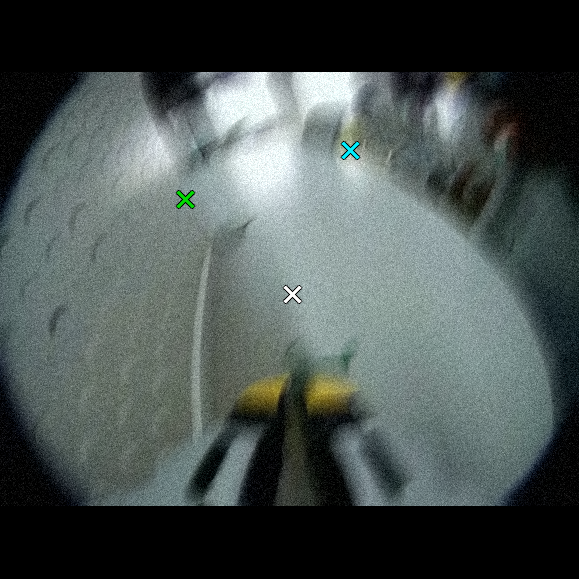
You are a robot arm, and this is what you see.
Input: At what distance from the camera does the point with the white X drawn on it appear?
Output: Close to 17.2 centimetres.
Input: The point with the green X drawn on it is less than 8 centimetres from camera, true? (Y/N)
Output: N
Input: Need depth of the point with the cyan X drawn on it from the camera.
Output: Around 293.0 centimetres.
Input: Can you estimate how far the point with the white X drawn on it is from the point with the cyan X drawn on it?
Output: I'd say 415.0 centimetres.
